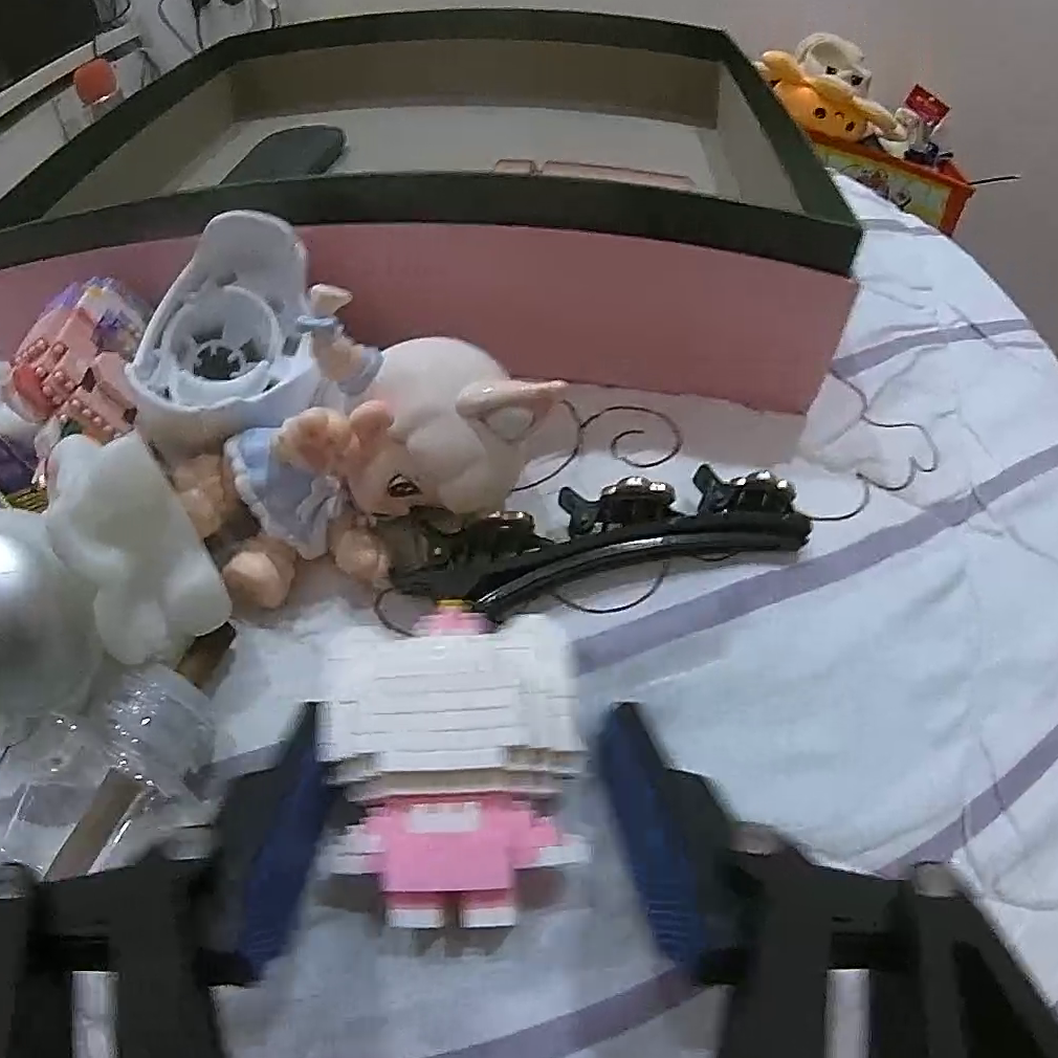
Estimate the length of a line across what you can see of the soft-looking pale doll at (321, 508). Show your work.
True size ≈ 7.0 cm
Endpoints: (249, 603), (451, 339)
Size in the image = √((451 - 249)² + (603 - 339)²) = 332 px
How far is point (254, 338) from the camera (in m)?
0.144
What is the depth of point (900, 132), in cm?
58.3
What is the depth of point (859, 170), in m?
0.668
